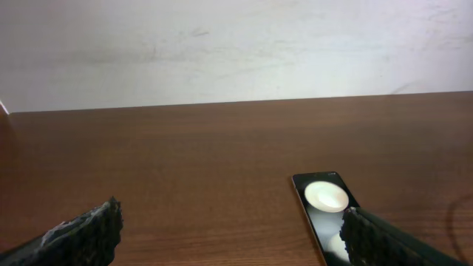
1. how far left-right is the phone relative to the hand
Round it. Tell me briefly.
Should be 12 cm right.
